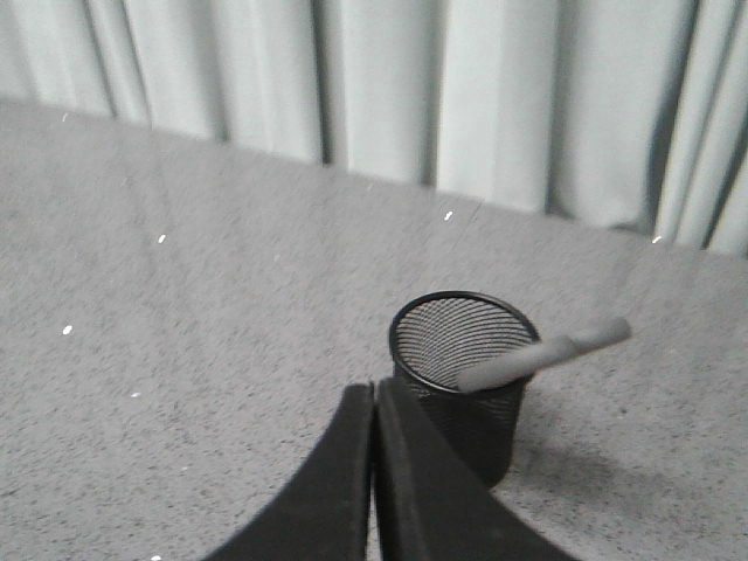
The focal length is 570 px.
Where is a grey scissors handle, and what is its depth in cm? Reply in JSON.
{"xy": [545, 354], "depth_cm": 23.3}
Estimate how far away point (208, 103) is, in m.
0.766
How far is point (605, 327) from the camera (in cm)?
25.5
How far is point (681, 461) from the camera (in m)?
0.381
